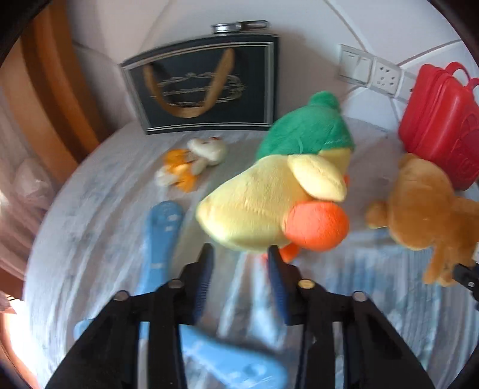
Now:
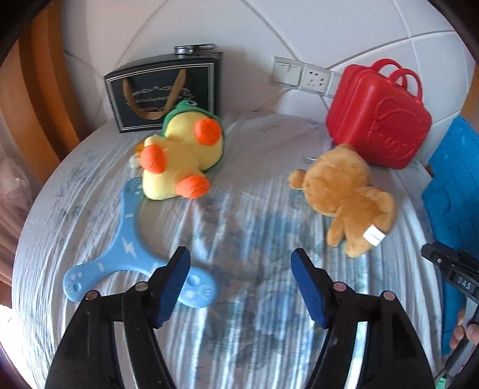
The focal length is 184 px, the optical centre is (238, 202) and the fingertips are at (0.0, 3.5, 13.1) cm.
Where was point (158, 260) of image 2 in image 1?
[204, 337]
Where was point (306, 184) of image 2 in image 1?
[393, 218]
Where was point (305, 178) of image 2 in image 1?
[390, 211]
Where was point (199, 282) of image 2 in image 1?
[263, 373]
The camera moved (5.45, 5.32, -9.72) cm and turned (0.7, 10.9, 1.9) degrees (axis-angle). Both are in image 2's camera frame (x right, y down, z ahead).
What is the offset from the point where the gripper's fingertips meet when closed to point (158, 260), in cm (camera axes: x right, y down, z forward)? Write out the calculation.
In image 1: (204, 337)
Lens distortion: too large to triangulate
Depth by eye ≈ 22.7 cm
Right of the camera ≈ -11.0 cm
Down from the camera ≈ 8.1 cm
Offset = (right, down, depth) - fingertips = (-11.0, 8.1, 22.7) - (0.0, 3.5, 13.1) = (-11.0, 4.6, 9.6) cm
Would the fingertips close on that exact spot? no
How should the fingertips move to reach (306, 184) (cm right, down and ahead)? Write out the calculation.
In image 1: (393, 218)
Lens distortion: too large to triangulate
Depth by eye ≈ 27.9 cm
Right of the camera ≈ 10.8 cm
Down from the camera ≈ -2.8 cm
Offset = (right, down, depth) - fingertips = (10.8, -2.8, 27.9) - (0.0, 3.5, 13.1) = (10.8, -6.3, 14.8) cm
Would the fingertips close on that exact spot? no
